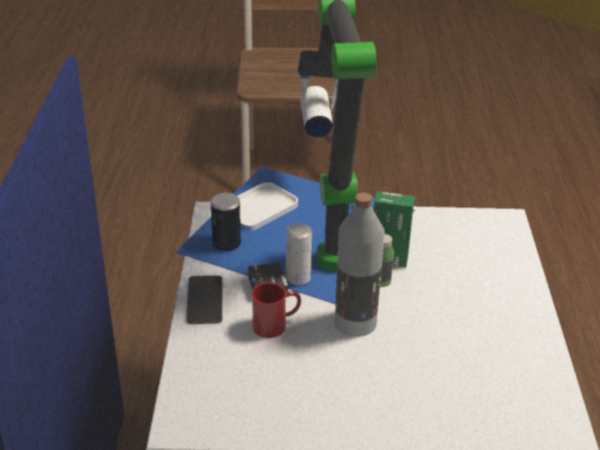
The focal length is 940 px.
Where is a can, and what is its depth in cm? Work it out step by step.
Location: (226, 222)
Endpoints: (224, 193), (227, 251)
Size in pixels = √((227 − 224)² + (251 − 193)²) = 58 px
Real size ≈ 13.2 cm
Distance from the camera = focal length × real size / size in pixels = 940 × 13.2 / 58 = 213.9 cm
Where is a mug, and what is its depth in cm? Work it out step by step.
Location: (271, 309)
Endpoints: (276, 284), (276, 337)
Size in pixels = 337 − 284 = 53 px
Real size ≈ 10.5 cm
Distance from the camera = focal length × real size / size in pixels = 940 × 10.5 / 53 = 186.2 cm
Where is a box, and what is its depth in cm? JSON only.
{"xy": [396, 222], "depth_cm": 201.4}
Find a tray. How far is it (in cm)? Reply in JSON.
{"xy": [264, 205], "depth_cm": 226.3}
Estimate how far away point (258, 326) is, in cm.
187.8
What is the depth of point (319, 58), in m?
2.099
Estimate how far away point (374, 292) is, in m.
1.843
